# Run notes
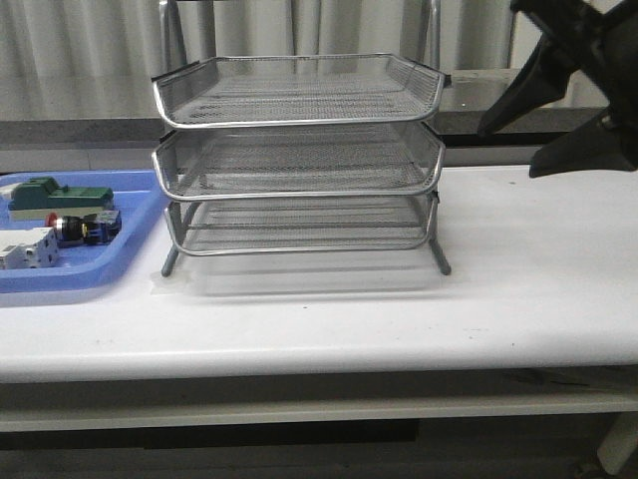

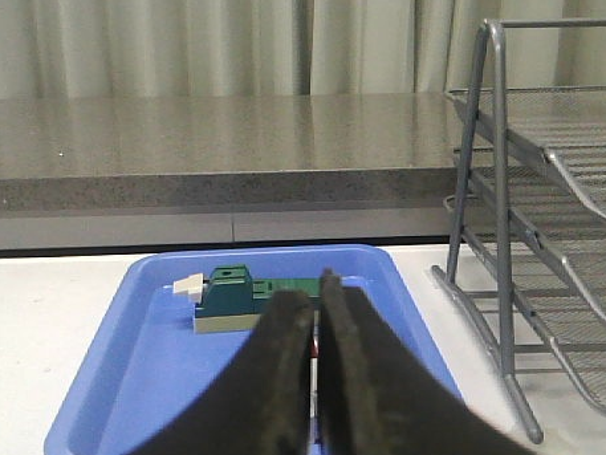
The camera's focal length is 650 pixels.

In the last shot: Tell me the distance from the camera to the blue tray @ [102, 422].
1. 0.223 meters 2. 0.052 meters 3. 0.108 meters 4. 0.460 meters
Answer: 4. 0.460 meters
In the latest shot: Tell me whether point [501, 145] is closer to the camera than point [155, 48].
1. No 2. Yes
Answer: 2. Yes
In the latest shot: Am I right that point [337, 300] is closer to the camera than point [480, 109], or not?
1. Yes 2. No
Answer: 1. Yes
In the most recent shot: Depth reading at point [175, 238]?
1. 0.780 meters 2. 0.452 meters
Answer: 1. 0.780 meters
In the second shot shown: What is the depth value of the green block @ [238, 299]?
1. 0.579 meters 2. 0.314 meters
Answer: 1. 0.579 meters
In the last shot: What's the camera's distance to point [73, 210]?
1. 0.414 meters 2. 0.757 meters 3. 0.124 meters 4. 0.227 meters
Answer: 2. 0.757 meters
